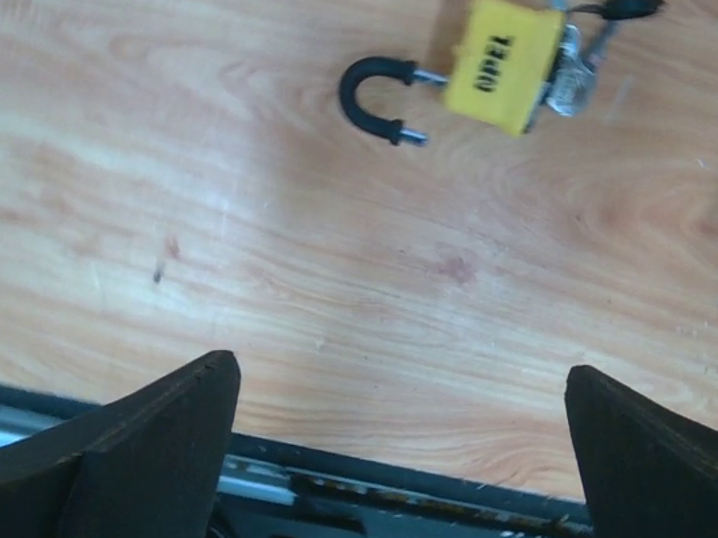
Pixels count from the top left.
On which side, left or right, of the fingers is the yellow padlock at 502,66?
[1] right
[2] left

[1]

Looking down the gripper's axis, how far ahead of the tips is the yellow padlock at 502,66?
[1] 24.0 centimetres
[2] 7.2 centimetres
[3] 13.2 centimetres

[3]

